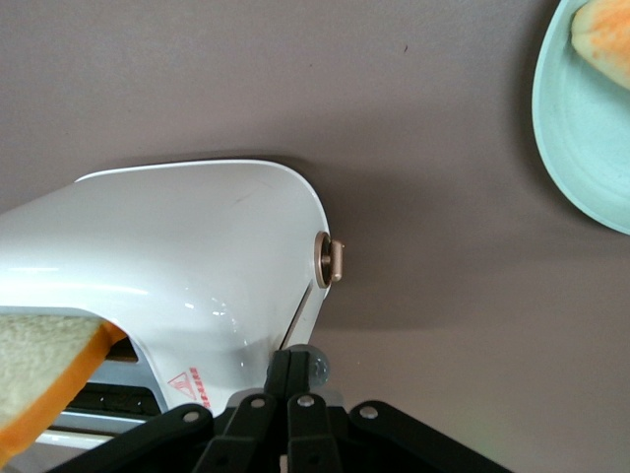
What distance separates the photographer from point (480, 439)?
364mm

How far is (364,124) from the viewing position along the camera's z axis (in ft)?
0.848

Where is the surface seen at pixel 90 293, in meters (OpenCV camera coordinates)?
(-0.093, 0.023, 0.153)

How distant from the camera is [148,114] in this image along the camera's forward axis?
28.7cm

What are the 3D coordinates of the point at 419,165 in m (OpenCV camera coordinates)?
(0.070, -0.050, 0.263)

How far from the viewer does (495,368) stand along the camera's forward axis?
0.326 metres

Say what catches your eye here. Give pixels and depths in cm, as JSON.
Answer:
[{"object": "pale grey toaster button", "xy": [320, 371], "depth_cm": 14.5}, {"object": "small round knob", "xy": [330, 261], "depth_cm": 26.2}]

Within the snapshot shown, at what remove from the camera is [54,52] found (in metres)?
0.280

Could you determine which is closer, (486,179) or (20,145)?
(486,179)

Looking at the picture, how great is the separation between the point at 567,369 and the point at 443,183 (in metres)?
0.195

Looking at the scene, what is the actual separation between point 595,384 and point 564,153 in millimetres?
208

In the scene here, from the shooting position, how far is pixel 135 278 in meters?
0.153

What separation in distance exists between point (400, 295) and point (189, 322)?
0.657 feet

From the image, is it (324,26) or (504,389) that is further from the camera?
(504,389)

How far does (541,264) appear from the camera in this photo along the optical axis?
0.277 m

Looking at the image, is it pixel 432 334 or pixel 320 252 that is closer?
pixel 320 252

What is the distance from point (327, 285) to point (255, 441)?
0.174 m

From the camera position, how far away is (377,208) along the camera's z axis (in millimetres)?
284
